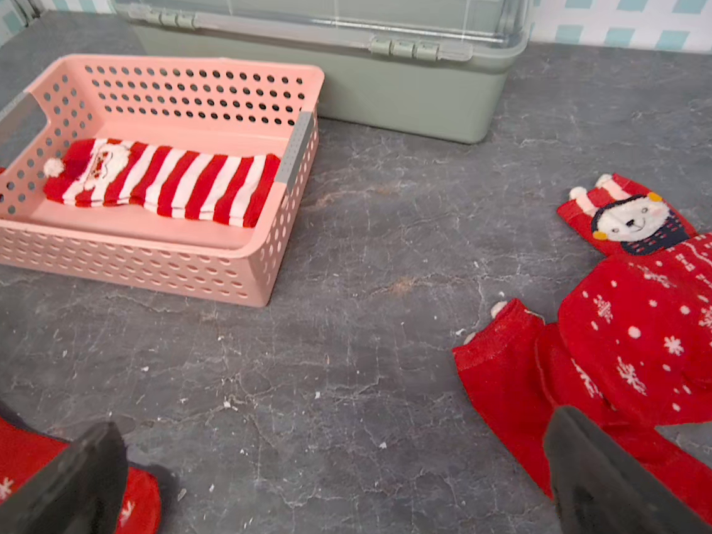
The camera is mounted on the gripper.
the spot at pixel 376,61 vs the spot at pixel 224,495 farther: the spot at pixel 376,61
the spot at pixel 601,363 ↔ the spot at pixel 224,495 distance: 24.9 cm
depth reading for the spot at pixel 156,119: 46.0 cm
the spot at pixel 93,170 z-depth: 41.0 cm
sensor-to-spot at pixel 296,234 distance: 38.5 cm
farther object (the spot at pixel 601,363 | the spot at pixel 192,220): the spot at pixel 192,220
